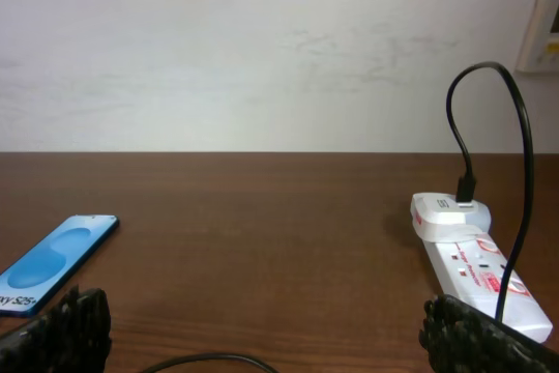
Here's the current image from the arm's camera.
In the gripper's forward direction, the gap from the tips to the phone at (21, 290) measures 18.5cm.
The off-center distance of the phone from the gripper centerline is 25.2cm left.
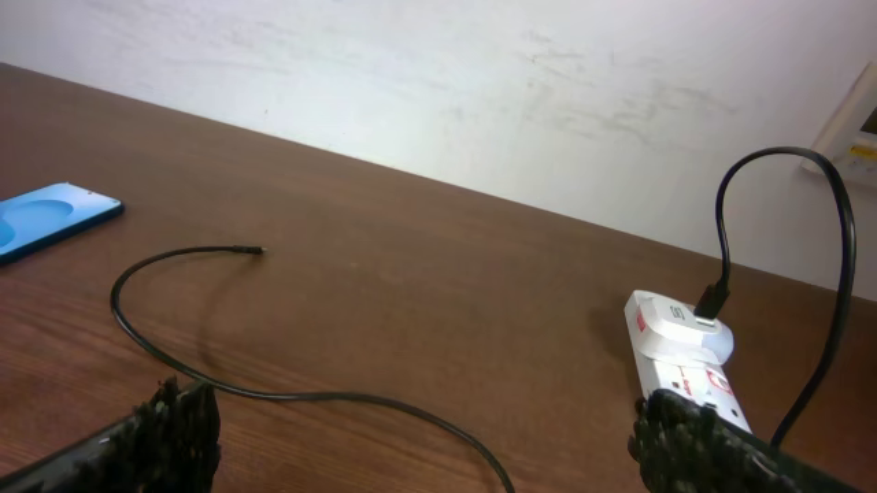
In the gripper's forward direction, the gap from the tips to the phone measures 27.9cm.
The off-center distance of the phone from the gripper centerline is 33.3cm left.
